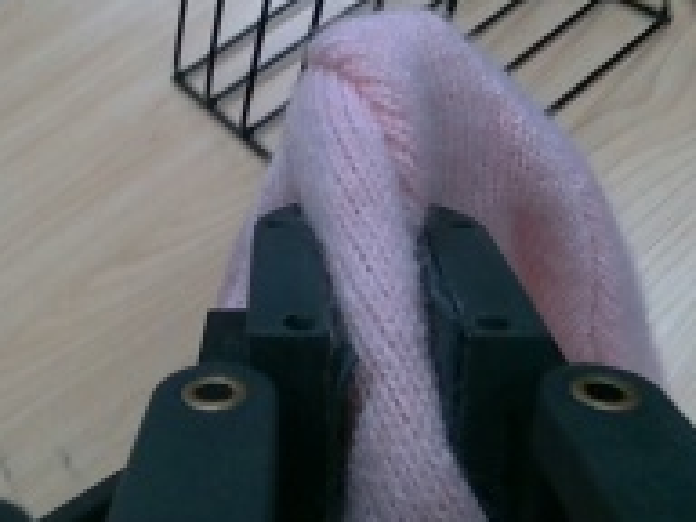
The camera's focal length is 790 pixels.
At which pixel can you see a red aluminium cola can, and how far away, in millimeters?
red aluminium cola can not found
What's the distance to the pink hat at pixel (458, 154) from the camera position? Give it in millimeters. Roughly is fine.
approx. 142 millimeters
